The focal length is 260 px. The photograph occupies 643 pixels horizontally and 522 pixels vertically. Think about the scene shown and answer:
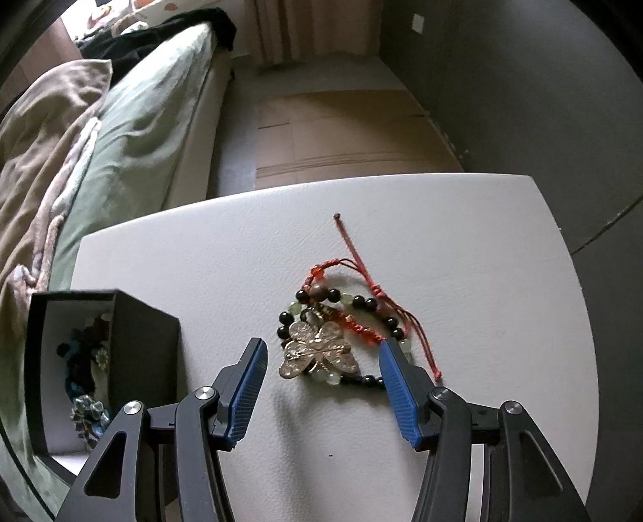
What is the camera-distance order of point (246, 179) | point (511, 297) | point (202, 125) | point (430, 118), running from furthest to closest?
point (430, 118) → point (246, 179) → point (202, 125) → point (511, 297)

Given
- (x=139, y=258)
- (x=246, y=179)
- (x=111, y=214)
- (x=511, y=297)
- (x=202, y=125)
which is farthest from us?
(x=246, y=179)

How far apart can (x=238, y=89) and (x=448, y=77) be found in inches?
36.61

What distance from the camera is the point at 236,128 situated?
34.41 inches

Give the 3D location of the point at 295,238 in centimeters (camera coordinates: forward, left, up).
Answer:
(15.8, 1.6, 1.4)

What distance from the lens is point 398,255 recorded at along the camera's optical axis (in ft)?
0.495

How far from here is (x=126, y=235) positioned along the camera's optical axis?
0.165 metres

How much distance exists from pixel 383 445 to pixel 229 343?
0.333 feet

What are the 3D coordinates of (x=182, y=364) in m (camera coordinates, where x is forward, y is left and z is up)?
(0.128, 0.082, -0.060)

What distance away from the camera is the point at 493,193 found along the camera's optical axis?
0.551 ft

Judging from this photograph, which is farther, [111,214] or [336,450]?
[111,214]

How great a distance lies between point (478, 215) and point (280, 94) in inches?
43.48

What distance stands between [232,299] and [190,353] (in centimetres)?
4.2

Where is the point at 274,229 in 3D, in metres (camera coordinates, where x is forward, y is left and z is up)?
(0.161, 0.029, 0.020)

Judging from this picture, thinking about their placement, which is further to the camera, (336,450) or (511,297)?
(511,297)

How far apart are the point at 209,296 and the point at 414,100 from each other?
1.170m

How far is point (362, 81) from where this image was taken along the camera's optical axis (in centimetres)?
98.8

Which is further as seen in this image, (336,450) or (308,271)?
(308,271)

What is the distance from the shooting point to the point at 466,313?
0.441ft

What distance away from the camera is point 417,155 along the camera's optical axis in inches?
30.55

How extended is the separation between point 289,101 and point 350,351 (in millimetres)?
1087

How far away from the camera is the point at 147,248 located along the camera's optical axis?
0.524 ft

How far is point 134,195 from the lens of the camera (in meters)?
0.289
